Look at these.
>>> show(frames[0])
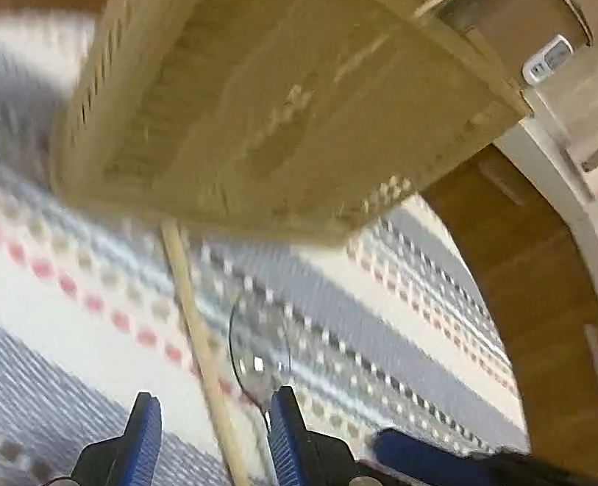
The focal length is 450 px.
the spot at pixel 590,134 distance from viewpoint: 103 cm
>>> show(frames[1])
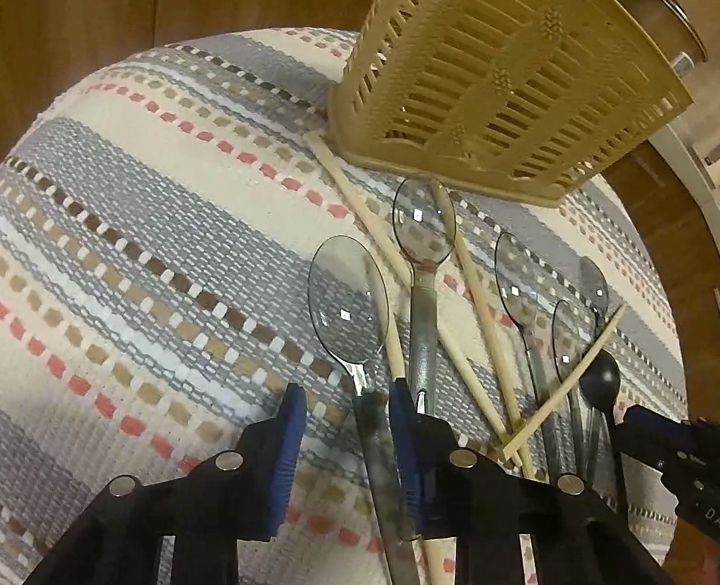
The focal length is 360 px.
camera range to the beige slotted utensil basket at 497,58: 12 cm
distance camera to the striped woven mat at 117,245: 12 cm
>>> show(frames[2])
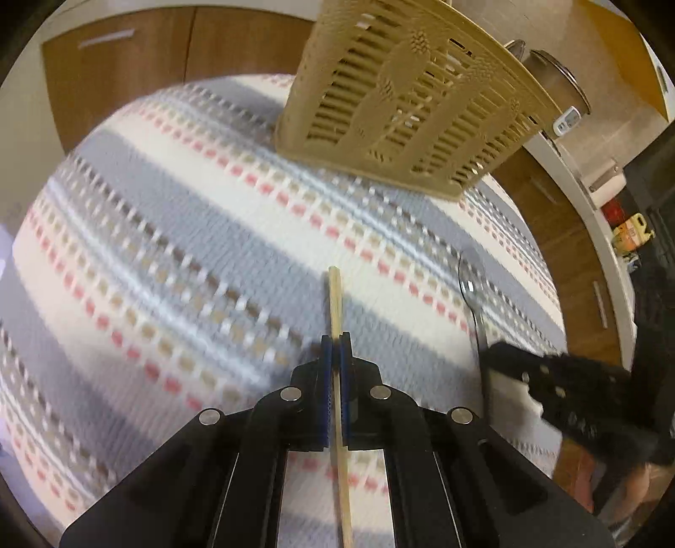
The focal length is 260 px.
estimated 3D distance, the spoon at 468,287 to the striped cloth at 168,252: 22 cm
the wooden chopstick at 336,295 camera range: 15 cm
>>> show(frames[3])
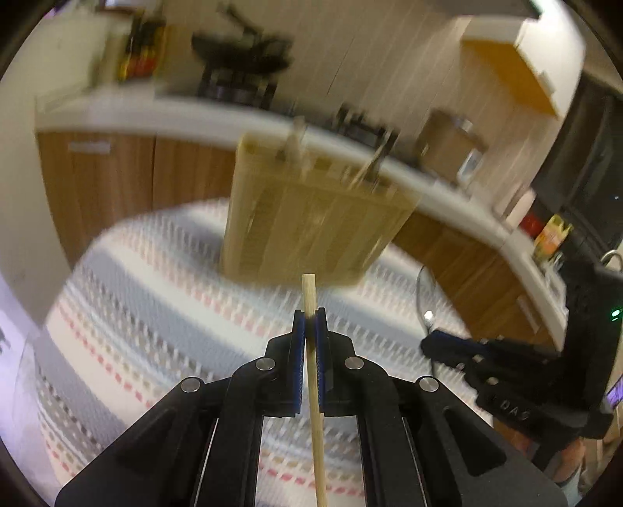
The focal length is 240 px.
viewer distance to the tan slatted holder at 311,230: 23 cm
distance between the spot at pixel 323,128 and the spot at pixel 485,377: 55 cm
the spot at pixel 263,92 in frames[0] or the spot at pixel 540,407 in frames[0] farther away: The spot at pixel 540,407 in frames[0]
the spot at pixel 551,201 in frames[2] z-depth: 50 cm
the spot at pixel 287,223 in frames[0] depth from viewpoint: 24 cm
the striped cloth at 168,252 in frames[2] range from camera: 12 cm
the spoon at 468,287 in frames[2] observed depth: 20 cm
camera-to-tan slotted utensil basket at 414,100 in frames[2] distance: 13 cm
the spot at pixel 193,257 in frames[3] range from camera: 27 cm
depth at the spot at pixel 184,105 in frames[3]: 33 cm
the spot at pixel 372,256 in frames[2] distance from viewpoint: 17 cm
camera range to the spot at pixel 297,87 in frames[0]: 16 cm
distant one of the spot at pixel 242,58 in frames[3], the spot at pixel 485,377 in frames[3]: The spot at pixel 242,58 in frames[3]
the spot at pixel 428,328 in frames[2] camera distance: 16 cm
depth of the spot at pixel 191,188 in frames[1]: 15 cm
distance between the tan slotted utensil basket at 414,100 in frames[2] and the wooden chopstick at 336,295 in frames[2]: 13 cm
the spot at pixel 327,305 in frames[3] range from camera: 29 cm
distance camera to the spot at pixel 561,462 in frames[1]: 16 cm
